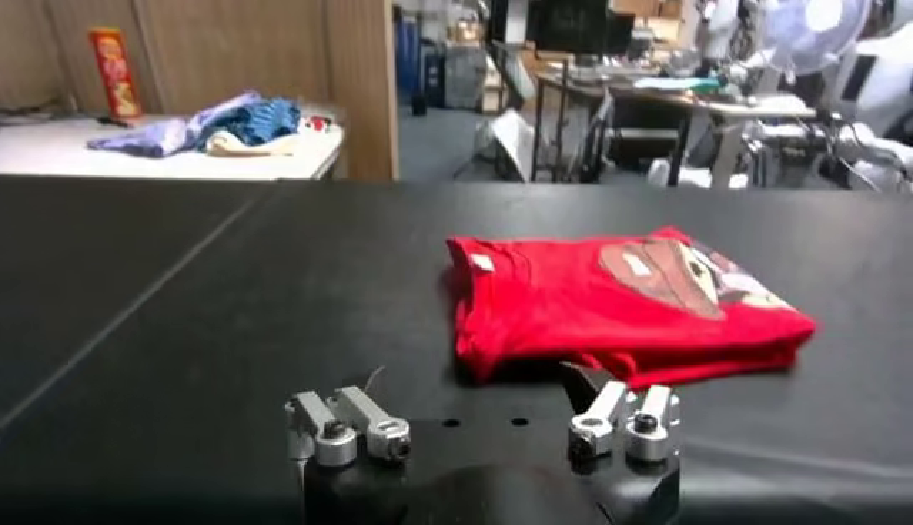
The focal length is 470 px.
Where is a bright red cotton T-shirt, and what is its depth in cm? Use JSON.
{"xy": [642, 307], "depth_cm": 37.8}
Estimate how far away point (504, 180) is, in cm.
351.9
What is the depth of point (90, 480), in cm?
25.5
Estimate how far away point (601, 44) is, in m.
2.126
